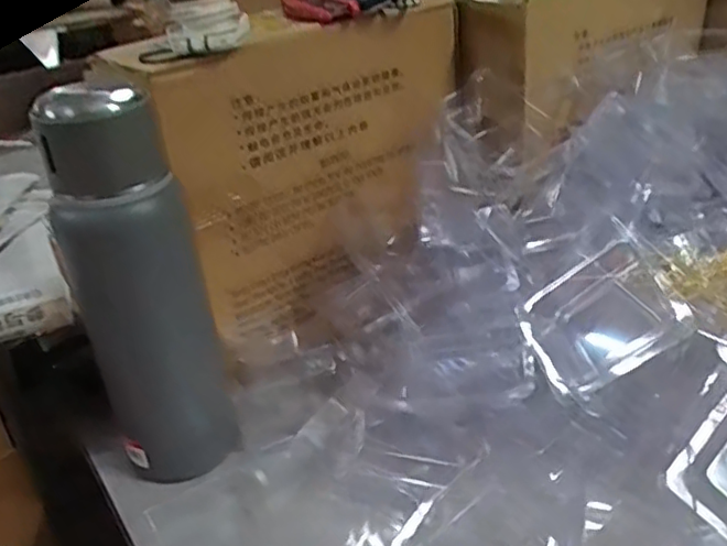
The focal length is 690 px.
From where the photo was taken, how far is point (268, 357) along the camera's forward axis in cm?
56.4

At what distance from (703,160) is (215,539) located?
1.425ft

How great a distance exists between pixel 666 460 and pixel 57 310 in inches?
15.63

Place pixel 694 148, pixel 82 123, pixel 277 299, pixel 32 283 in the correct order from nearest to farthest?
pixel 82 123 → pixel 32 283 → pixel 694 148 → pixel 277 299

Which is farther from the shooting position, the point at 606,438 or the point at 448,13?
the point at 448,13

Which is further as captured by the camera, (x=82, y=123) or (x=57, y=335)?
(x=57, y=335)

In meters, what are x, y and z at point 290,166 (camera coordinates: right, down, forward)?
(-0.058, -0.085, 0.551)

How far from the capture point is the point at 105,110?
396mm

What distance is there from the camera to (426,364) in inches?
19.66

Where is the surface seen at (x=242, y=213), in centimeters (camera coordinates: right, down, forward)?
(-9.2, -4.6, 53.1)

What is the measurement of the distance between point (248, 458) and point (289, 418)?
4.3cm

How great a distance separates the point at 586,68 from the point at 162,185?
38.6cm

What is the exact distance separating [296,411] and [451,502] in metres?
0.15

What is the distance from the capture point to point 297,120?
0.53 meters

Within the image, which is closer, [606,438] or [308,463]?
[606,438]

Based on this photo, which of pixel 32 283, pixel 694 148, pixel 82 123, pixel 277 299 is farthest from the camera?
pixel 277 299

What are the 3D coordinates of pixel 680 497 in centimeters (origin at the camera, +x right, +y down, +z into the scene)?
(18.9, 13.4, 41.3)

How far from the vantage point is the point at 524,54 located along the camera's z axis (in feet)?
1.84

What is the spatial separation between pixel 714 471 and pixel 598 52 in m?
0.36

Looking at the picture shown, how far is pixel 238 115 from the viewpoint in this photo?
501 millimetres

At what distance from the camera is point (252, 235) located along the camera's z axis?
544 millimetres

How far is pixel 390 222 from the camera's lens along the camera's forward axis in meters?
0.61

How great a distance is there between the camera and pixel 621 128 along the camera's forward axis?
542 mm
